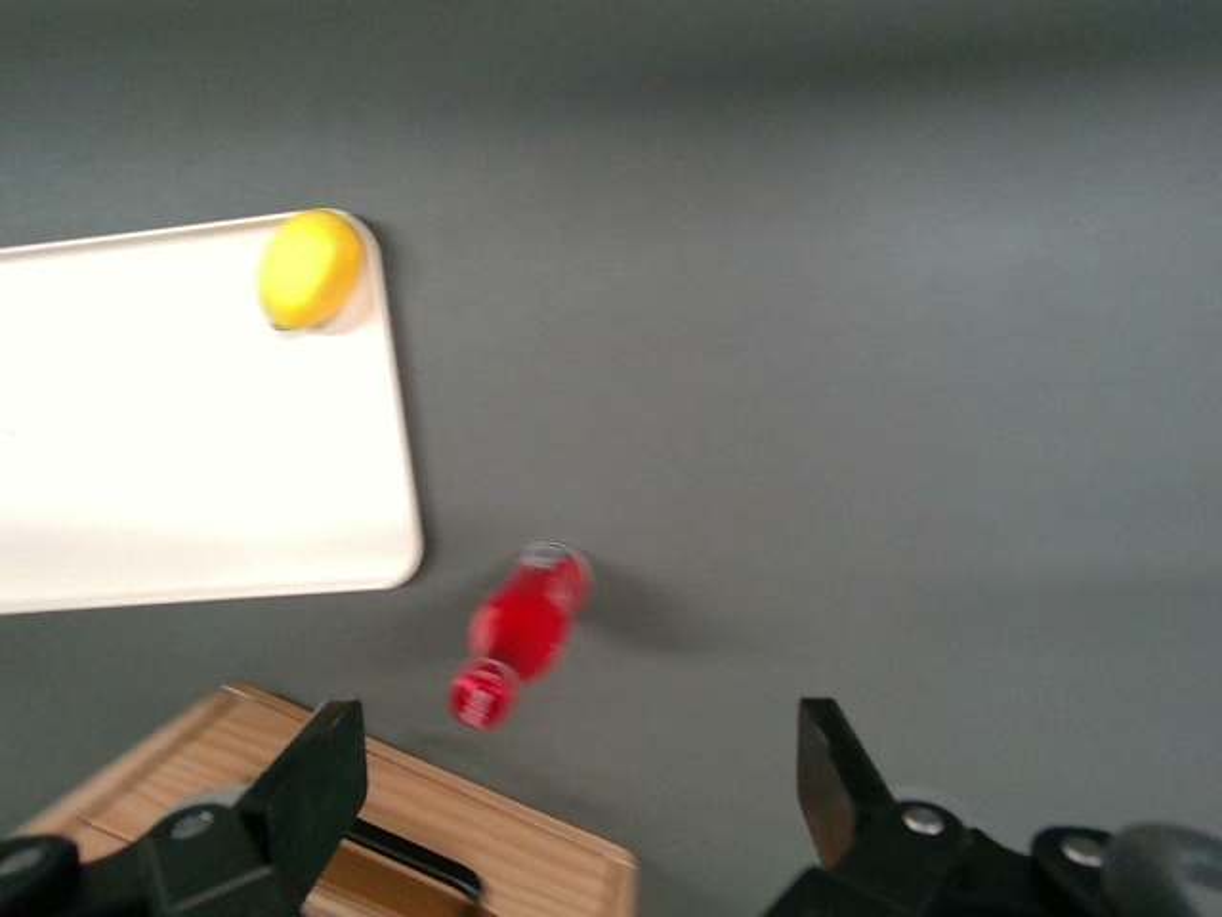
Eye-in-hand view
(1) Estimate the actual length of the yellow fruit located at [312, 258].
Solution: 8.3 cm
